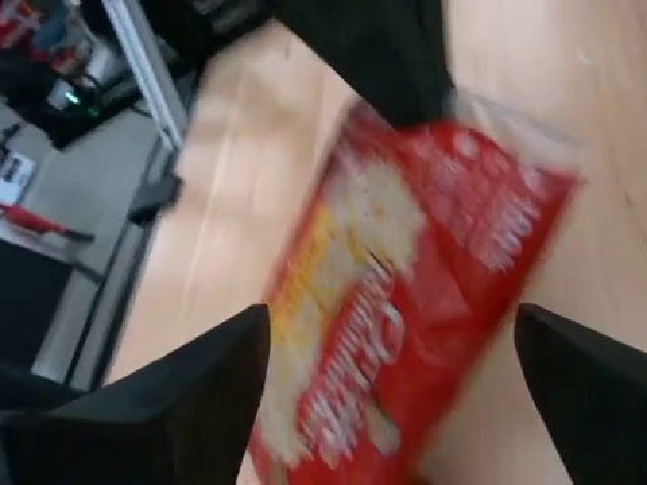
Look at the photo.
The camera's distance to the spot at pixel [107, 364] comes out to 11.6 inches.
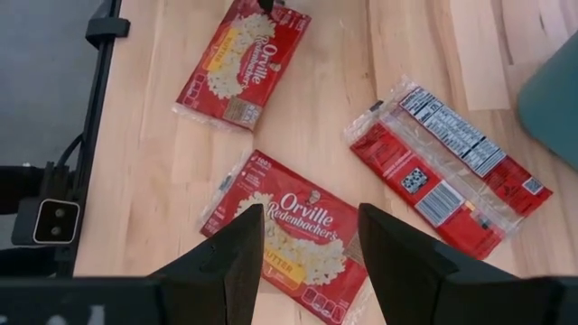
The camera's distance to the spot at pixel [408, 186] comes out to 11.1 inches.
